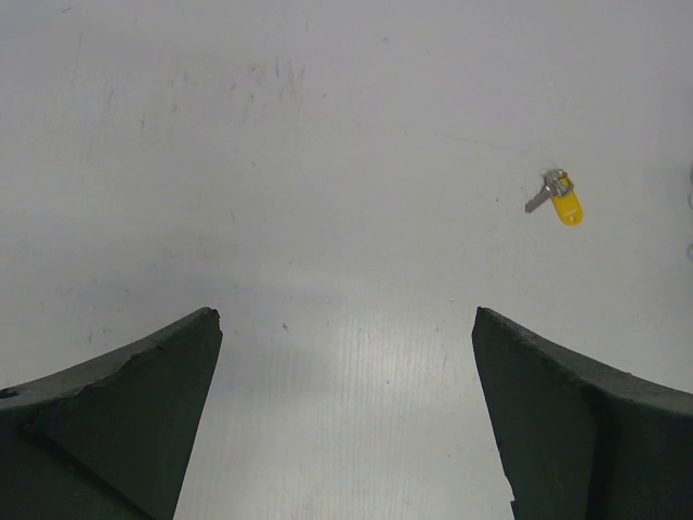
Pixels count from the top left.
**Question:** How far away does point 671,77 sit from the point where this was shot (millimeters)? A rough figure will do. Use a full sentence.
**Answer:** From the viewpoint of this photo, point 671,77 is 425 mm away.

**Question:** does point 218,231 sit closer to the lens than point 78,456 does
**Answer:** no

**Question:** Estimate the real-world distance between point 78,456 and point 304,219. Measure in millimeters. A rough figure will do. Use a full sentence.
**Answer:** The vector from point 78,456 to point 304,219 has a length of 267 mm.

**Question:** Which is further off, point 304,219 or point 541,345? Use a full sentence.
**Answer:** Given point 304,219 and point 541,345, the farther one from the lens is point 304,219.

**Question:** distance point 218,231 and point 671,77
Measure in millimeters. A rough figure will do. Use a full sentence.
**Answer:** The straight-line distance between point 218,231 and point 671,77 is 468 mm.

